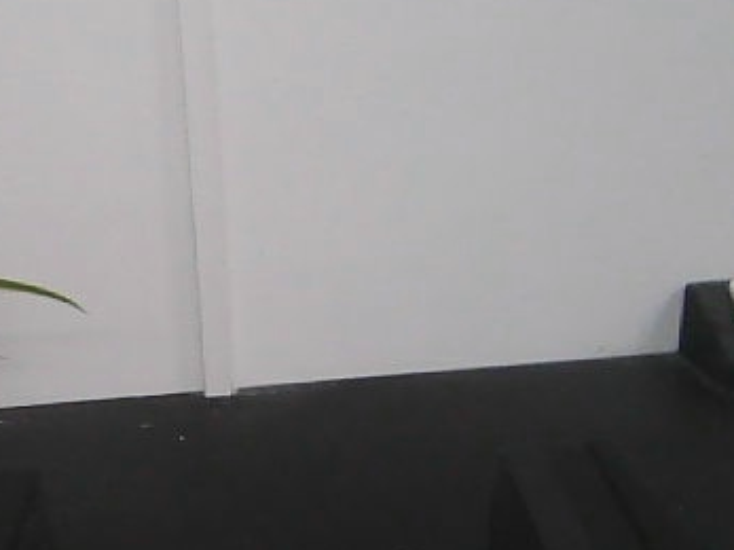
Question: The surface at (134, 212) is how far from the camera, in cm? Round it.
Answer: About 86 cm from the camera.

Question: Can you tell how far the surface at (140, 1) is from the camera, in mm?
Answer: Somewhere near 810 mm.

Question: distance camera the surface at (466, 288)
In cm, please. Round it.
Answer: 95 cm from the camera.

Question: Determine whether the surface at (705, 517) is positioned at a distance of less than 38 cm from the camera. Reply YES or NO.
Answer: NO

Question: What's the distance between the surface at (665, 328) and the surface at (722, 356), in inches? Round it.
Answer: roughly 3 in

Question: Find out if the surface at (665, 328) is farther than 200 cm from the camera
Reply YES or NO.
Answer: NO

